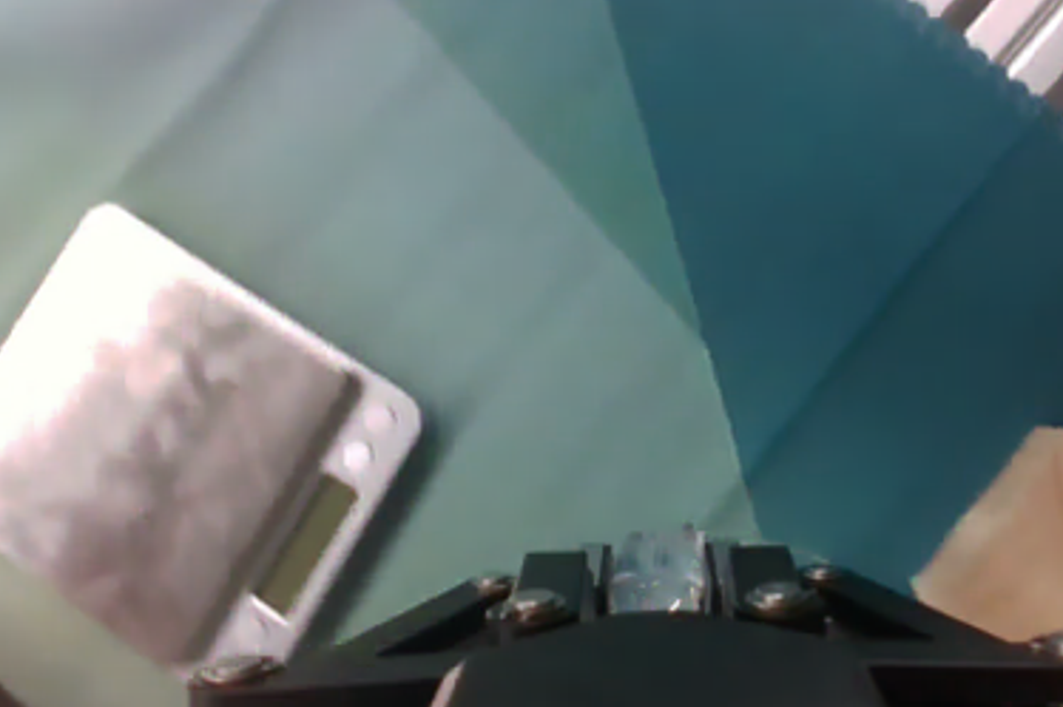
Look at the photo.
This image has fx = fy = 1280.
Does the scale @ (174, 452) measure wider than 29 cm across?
No.
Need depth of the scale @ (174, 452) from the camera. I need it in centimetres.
38.8 cm.
